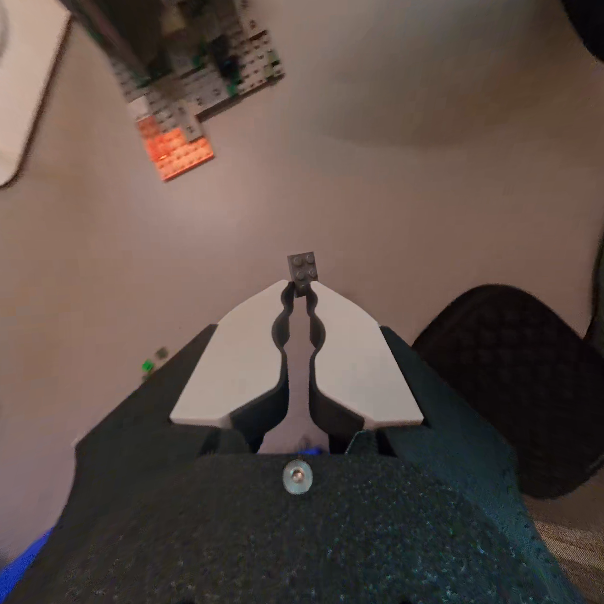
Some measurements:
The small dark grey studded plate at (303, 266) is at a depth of 15.4 centimeters.
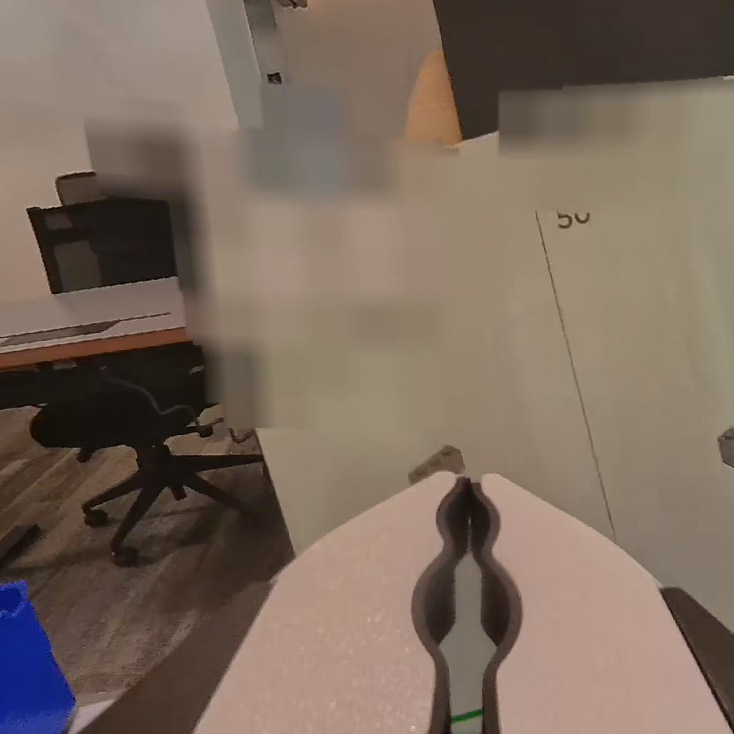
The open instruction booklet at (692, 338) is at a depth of 19.4 centimeters.
